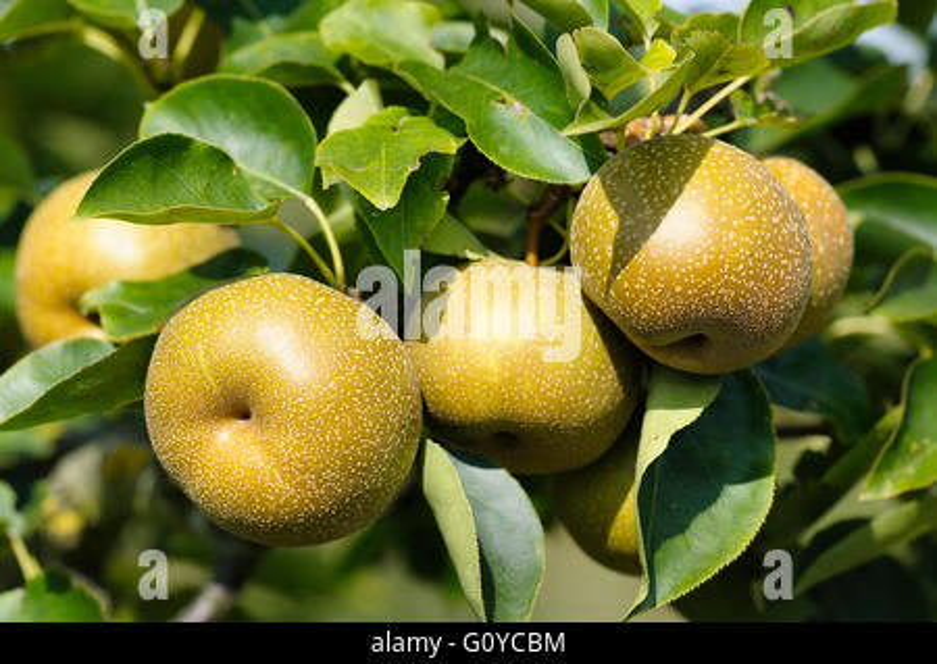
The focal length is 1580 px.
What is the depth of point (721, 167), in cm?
46.8
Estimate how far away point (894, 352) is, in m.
0.69
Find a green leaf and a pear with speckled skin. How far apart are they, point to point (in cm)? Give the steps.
Green leaf: pixel (702, 481), depth: about 51.4 cm
Pear with speckled skin: pixel (284, 409), depth: about 45.7 cm
Difference across the image: about 13.2 cm
Depth difference = 51.4 - 45.7 = 5.7 cm
Total distance = sqrt(difference across the image^2 + depth difference^2) = sqrt(13.2^2 + 5.7^2) = 14.4 cm
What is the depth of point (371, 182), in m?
0.47
